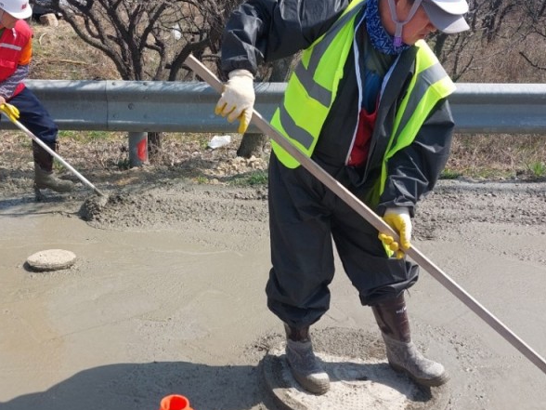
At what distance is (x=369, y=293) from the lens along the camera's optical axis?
2811 mm

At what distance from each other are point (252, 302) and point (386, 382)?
2.98ft

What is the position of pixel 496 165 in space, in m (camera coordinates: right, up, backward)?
(1.88, 0.32, -5.87)

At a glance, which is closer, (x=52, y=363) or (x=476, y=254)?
(x=52, y=363)

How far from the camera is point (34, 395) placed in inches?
107

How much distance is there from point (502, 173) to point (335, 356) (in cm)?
305

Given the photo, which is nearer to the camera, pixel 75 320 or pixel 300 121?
pixel 300 121

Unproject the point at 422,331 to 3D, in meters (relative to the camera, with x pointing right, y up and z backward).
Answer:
(0.75, -0.64, -3.40)

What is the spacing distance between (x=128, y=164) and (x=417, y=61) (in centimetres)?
345

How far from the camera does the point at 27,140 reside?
6.58m

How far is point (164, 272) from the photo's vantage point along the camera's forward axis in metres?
3.82

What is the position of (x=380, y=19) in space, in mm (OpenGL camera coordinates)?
(379, 658, -2473)

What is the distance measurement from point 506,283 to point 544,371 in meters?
1.59

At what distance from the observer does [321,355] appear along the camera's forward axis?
10.3 feet

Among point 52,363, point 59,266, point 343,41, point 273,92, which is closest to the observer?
point 343,41

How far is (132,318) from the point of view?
11.0 ft

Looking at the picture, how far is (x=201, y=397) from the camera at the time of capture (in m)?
2.77

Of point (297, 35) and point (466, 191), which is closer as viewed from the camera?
point (297, 35)

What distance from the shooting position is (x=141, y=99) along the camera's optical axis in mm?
4989

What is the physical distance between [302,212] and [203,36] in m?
3.89

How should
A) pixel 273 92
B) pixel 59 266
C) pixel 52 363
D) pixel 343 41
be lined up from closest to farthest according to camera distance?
1. pixel 343 41
2. pixel 52 363
3. pixel 59 266
4. pixel 273 92

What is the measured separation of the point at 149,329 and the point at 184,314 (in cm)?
23

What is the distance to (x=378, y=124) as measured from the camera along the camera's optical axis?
2.51 meters
